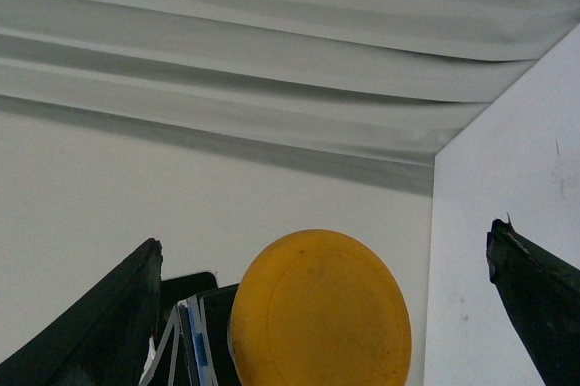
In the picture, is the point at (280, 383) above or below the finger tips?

below

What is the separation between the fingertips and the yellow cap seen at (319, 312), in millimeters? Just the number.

21

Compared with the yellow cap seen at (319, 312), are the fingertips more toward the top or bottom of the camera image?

top

